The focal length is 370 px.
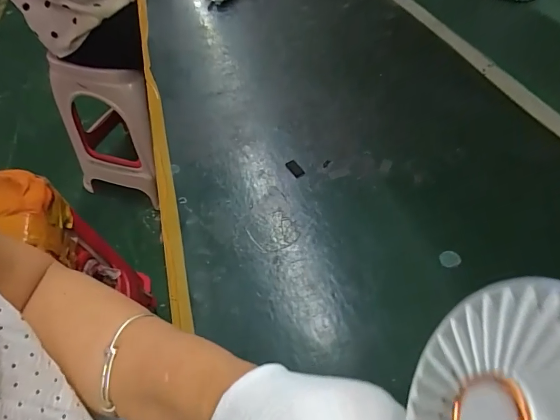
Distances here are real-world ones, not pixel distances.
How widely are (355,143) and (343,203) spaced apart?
0.087m

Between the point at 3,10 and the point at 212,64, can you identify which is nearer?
the point at 212,64

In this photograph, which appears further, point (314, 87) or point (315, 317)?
point (314, 87)

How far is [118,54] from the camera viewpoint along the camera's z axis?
91.4 cm

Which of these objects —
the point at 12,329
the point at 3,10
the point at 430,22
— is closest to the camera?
the point at 12,329

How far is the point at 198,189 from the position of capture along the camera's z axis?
374 mm

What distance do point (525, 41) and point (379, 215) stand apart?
512 mm

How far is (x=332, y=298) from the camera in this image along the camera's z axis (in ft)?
0.955

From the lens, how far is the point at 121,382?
229 mm

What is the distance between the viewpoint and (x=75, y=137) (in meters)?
1.188

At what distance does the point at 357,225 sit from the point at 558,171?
0.197m

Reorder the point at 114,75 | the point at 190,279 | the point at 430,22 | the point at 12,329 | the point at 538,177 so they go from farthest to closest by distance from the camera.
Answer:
the point at 114,75, the point at 430,22, the point at 538,177, the point at 190,279, the point at 12,329

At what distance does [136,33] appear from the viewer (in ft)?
2.826

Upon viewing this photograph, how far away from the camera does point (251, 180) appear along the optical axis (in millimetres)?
376

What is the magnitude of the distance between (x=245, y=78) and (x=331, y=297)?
33.0 centimetres

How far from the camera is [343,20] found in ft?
1.989

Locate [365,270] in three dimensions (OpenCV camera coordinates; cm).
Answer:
(7.0, 5.0, 30.6)

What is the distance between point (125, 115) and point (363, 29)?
72.7 cm

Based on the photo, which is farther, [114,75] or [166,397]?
[114,75]

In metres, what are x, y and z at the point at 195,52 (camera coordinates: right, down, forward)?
(-0.129, -0.238, 0.560)

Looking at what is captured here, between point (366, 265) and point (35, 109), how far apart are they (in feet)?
5.709

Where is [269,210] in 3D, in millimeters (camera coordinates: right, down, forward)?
(-10, 0, 354)

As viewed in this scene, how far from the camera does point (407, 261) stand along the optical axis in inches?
12.15
